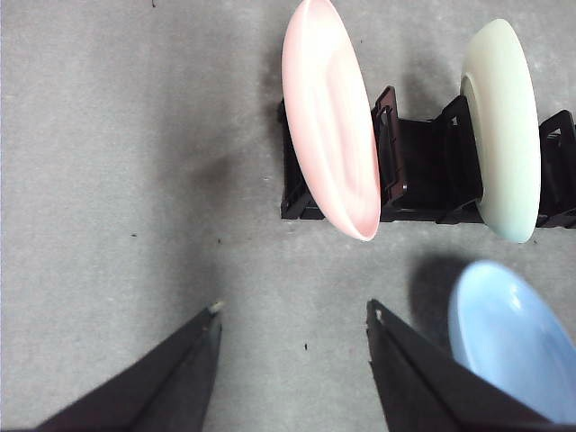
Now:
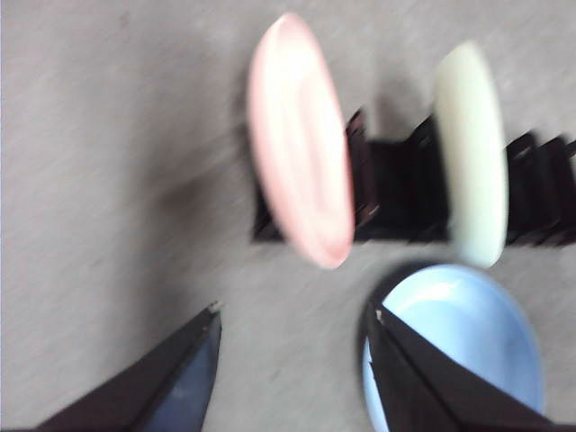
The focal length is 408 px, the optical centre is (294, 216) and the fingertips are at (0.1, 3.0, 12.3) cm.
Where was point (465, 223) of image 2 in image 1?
[498, 200]
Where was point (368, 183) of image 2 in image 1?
[397, 161]
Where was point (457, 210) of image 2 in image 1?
[489, 187]
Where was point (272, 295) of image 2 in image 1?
[303, 270]
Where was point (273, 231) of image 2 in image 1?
[303, 208]
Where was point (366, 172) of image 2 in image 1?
[396, 150]
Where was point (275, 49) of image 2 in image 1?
[306, 29]
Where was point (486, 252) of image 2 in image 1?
[518, 231]
